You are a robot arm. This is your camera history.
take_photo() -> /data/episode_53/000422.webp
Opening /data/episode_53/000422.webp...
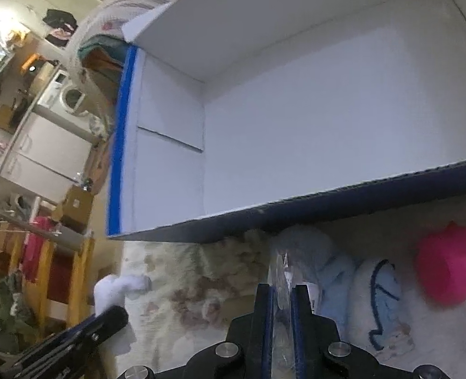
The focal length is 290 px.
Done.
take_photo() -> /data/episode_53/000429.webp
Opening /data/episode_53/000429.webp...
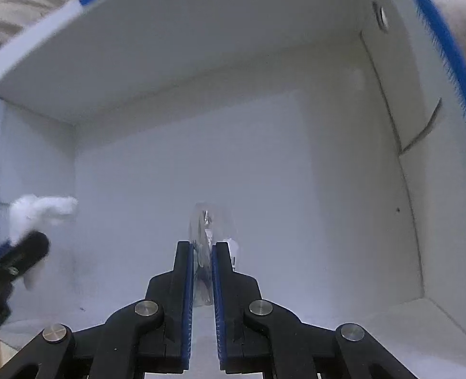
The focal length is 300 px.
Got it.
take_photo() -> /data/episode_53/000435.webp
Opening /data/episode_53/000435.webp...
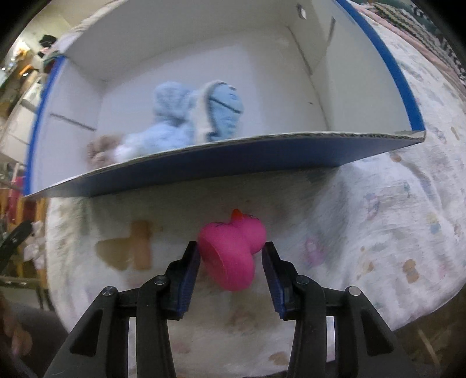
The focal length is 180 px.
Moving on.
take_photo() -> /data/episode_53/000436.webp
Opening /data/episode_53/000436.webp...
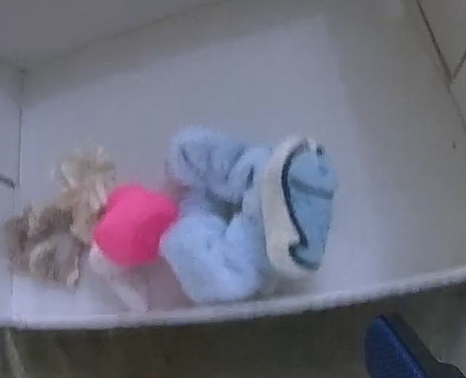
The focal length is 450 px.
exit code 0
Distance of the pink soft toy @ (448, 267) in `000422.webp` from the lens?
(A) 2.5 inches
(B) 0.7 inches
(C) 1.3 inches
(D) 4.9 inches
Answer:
(D)
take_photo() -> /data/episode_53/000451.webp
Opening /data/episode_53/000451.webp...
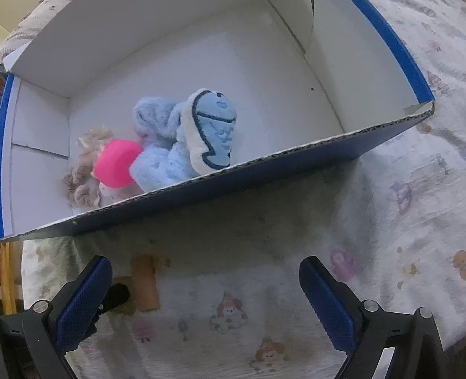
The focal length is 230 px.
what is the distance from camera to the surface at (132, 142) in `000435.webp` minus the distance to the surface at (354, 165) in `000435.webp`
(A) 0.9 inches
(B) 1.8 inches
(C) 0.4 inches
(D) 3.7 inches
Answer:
(A)
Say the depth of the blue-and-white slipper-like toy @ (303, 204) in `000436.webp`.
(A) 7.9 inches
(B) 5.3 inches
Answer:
(A)
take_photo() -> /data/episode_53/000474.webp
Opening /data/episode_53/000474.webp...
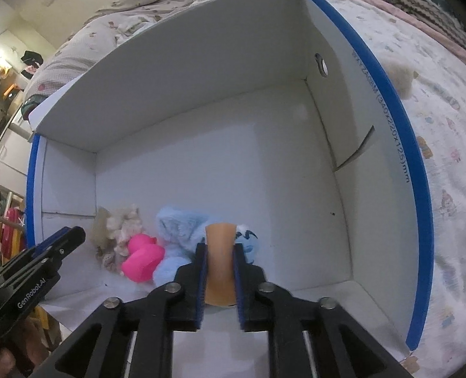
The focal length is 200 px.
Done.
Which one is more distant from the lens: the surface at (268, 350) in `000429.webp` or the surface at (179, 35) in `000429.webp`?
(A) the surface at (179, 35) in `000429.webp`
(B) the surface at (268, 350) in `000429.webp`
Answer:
(A)
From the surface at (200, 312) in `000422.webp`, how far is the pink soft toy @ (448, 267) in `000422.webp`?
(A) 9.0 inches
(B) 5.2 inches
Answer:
(A)
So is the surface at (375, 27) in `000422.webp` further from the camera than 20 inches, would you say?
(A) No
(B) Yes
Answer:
(A)
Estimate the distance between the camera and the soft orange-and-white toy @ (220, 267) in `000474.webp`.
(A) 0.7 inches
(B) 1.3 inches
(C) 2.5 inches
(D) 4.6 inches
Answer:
(D)
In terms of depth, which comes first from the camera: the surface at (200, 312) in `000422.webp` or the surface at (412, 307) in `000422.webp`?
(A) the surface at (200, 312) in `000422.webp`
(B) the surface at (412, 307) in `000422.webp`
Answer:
(B)
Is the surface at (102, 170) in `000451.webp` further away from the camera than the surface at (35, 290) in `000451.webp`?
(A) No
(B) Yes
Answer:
(A)
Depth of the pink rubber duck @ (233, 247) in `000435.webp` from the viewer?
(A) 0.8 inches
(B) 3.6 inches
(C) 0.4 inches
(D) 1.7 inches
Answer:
(B)
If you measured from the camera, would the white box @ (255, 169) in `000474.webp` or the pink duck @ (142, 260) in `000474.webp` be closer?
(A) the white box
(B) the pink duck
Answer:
(B)
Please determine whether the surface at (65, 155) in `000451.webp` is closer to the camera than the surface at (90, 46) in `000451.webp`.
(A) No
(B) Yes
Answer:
(A)
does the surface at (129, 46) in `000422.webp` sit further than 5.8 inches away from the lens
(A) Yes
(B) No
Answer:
(A)
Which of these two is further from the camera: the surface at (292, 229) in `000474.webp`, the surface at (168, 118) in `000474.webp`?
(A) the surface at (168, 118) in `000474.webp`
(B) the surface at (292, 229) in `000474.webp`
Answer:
(A)
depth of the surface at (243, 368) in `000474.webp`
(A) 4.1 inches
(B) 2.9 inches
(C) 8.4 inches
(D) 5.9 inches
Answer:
(B)
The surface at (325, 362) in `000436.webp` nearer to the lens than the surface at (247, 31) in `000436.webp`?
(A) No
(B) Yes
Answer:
(B)
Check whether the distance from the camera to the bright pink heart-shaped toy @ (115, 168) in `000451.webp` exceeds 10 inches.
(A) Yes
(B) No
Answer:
(B)
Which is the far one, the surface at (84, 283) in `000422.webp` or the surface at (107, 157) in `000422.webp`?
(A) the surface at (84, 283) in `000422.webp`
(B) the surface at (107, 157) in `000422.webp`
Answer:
(B)
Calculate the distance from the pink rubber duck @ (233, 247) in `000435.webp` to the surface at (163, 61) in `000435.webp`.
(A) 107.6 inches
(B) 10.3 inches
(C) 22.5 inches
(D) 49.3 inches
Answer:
(B)
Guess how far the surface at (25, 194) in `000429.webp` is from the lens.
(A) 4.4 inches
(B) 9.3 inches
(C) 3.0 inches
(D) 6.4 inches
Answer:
(B)
